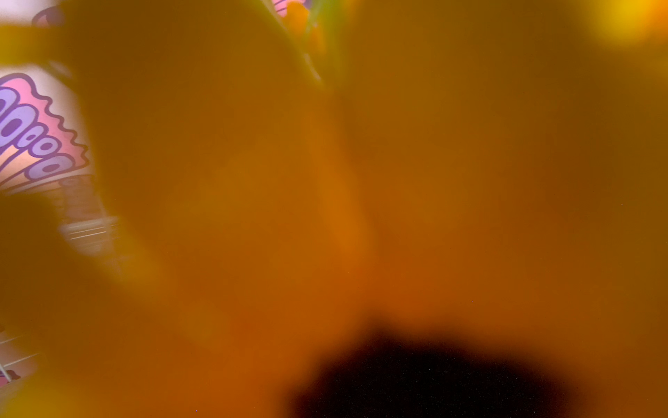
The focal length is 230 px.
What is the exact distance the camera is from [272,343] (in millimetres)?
78

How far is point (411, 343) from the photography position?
0.226 ft

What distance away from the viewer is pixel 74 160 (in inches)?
4.74

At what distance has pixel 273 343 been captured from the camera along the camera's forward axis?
0.255 ft

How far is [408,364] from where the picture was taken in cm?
6.7
